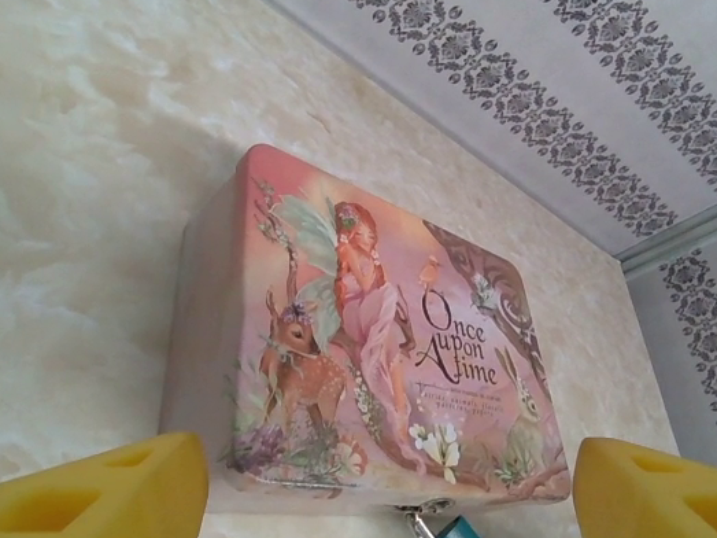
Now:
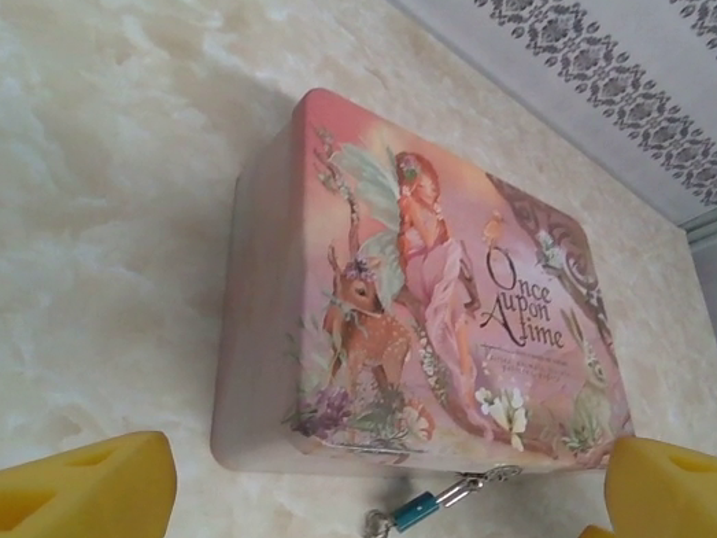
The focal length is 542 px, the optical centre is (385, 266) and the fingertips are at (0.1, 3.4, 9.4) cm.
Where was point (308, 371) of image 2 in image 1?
[243, 410]
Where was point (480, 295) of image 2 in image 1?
[415, 336]
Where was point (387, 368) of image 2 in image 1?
[322, 406]
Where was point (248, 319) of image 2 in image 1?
[190, 360]
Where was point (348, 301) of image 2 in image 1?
[285, 343]
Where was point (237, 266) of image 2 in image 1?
[182, 309]
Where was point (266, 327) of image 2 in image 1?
[206, 369]
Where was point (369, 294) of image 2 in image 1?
[305, 336]
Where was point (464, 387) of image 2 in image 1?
[397, 424]
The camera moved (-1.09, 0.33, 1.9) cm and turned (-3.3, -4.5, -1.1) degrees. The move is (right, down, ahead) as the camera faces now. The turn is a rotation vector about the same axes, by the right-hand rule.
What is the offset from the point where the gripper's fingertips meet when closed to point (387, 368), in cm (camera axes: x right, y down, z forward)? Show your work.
In image 1: (322, 406)
Lens distortion: small
Without the rotation = (322, 406) rotated by (3.3, 4.5, 1.1) degrees = (363, 372)
Shift in x = 363 - 387 = -24 px
Pixels from centre = 363 - 385 = -22 px
Depth = (focal length × move right - pixels from centre × move ahead) / shift = (542 × (-1.09) - (-22) × 1.9) / (-24) = (-590.78 - (-41.8)) / (-24) = -548.98 / (-24) = 22.9 cm
Right of the camera = (x - centre x) × depth / focal length = (387 - 385) × 22.9 / 542 = 0.1 cm
Down from the camera = (y - centre y) × depth / focal length = (368 - 266) × 22.9 / 542 = 4.3 cm
From the fingertips = (right, down, depth) - fingertips = (0.1, 4.3, 22.9) - (0.1, 3.4, 9.4) = (0.0, 0.9, 13.5) cm
If I closed now, would that point be between the fingertips? no
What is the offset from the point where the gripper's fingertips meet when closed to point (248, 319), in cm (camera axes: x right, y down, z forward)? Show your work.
In image 1: (190, 360)
Lens distortion: small, but there's too little parallax to triangulate reliably
Depth by eye ≈ 25.2 cm
Right of the camera = (x - centre x) × depth / focal length = (248 - 385) × 25.2 / 542 = -6.4 cm
Down from the camera = (y - centre y) × depth / focal length = (319 - 266) × 25.2 / 542 = 2.5 cm
From the fingertips = (right, down, depth) - fingertips = (-6.4, 2.5, 25.2) - (0.1, 3.4, 9.4) = (-6.5, -0.9, 15.8) cm
If I closed now, would that point be between the fingertips? no
